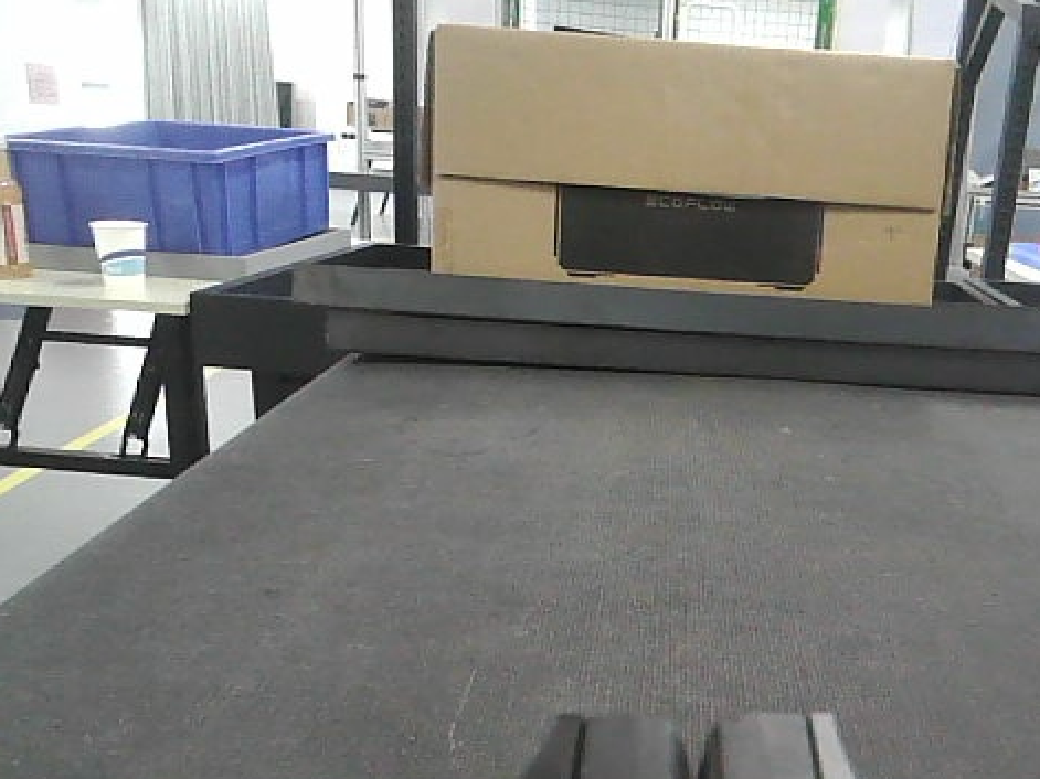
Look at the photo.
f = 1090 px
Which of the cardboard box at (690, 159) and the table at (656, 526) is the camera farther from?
cardboard box
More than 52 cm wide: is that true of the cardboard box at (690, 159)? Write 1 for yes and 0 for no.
0
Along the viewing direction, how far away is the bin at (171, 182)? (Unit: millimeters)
1428
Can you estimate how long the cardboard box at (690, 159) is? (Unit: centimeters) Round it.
45
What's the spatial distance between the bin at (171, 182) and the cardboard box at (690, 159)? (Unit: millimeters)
835
